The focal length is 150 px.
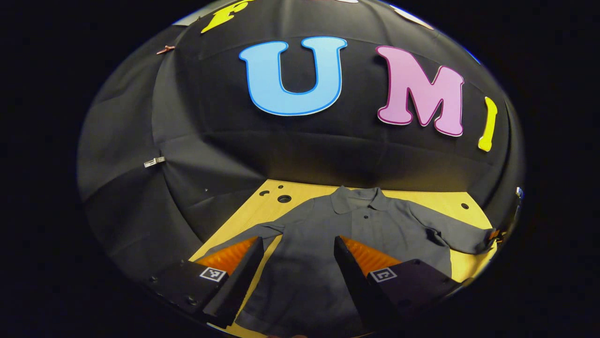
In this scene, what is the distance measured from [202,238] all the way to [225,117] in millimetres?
680

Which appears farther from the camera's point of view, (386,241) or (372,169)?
(372,169)

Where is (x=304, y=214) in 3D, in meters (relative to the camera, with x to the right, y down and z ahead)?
(0.013, 0.150, 0.454)

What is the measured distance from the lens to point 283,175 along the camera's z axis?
642 mm

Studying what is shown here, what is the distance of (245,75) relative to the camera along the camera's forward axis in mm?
360

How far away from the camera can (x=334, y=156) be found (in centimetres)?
49.0

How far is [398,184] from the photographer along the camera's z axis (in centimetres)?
50.3

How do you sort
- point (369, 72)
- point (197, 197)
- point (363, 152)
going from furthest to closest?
1. point (197, 197)
2. point (363, 152)
3. point (369, 72)

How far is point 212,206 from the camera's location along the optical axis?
63.6 centimetres

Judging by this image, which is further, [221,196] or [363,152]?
[221,196]

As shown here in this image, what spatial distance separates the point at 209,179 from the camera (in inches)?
23.99

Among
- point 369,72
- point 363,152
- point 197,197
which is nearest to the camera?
point 369,72

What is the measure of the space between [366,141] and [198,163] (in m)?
0.676

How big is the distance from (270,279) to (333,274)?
132mm

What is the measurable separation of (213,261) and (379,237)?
388 millimetres

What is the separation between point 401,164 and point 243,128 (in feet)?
1.887

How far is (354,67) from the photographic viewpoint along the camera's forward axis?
0.938 feet

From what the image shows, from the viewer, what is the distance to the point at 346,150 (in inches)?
18.12

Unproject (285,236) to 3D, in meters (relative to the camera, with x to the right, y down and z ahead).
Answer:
(-0.039, 0.192, 0.360)

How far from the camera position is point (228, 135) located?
525mm

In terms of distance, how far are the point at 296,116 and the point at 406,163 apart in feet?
1.317

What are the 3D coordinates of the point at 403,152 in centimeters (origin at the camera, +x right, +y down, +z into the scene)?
(33.5, -7.1, 39.9)

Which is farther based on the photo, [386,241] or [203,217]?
[203,217]
